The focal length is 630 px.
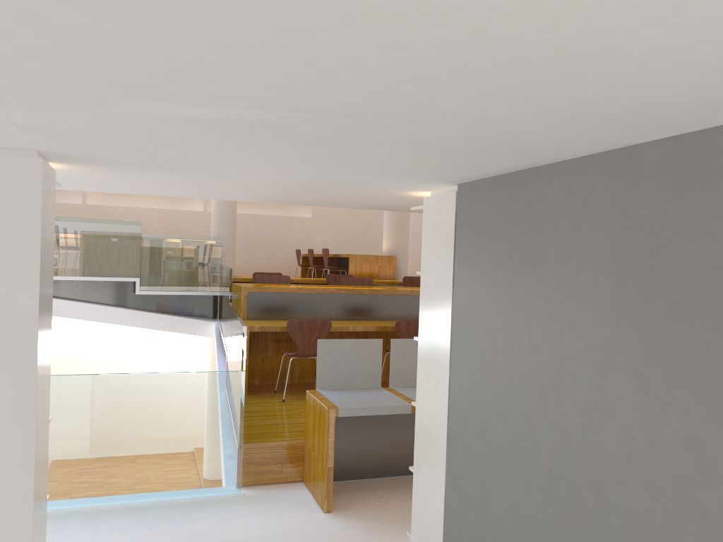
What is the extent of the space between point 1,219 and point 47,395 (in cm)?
75

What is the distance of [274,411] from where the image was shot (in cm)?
487

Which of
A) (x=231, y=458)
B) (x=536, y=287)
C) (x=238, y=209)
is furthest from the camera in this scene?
(x=238, y=209)

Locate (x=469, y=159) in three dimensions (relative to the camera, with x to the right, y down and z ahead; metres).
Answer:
(0.36, -0.37, 2.09)

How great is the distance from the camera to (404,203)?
374 cm

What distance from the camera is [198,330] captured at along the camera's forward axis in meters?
8.76

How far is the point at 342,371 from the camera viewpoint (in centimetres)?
419

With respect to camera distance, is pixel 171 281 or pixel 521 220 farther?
pixel 171 281

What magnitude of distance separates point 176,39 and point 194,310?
8.30m

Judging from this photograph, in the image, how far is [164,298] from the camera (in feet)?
28.9

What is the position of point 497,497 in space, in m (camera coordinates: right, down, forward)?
(0.51, 0.86, 2.37)

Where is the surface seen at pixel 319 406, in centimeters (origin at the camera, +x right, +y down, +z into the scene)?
(-25, 82, 379)

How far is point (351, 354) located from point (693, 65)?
131 inches

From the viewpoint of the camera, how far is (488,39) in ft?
3.21

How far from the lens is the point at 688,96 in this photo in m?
1.25

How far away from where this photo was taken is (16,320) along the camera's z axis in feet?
7.28

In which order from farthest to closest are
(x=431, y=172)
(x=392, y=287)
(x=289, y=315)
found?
(x=392, y=287), (x=289, y=315), (x=431, y=172)

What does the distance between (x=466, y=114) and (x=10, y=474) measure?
200 centimetres

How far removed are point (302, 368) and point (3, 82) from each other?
4.89m

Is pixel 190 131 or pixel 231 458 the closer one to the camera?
pixel 190 131

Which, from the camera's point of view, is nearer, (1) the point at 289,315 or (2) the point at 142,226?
(1) the point at 289,315

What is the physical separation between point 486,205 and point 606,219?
0.70 m

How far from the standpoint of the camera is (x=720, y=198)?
1482 mm
